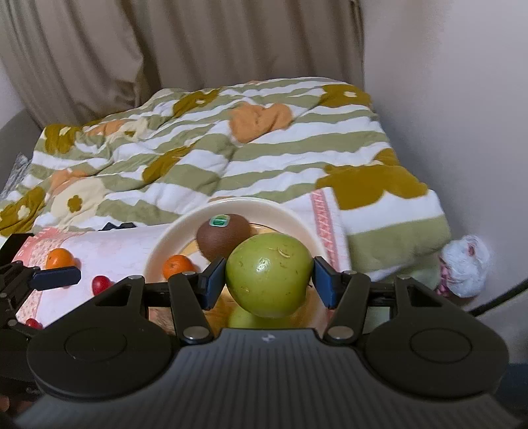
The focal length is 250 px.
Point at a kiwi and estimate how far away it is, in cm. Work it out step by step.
Position in the image: (222, 233)
Opposite edges: (201, 253), (241, 216)
Apparent size = sqrt((241 - 201)^2 + (253 - 216)^2) = 54 px
Actual size: about 5.9 cm
Depth = focal length * actual size / apparent size = 250 * 5.9 / 54 = 27.3 cm
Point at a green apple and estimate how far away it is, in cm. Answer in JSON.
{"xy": [268, 270], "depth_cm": 11.5}
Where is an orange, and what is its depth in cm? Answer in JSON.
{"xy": [177, 264], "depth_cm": 24.2}
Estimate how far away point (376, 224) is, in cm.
39.5
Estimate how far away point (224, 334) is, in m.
0.06
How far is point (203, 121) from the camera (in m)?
0.88
